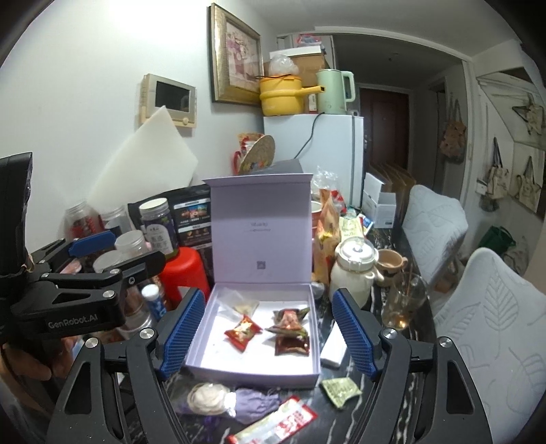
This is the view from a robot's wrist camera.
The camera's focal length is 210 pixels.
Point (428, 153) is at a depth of 232.6 cm.
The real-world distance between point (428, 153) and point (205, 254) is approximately 338.3 cm.
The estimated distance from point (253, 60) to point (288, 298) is 113.4 cm.
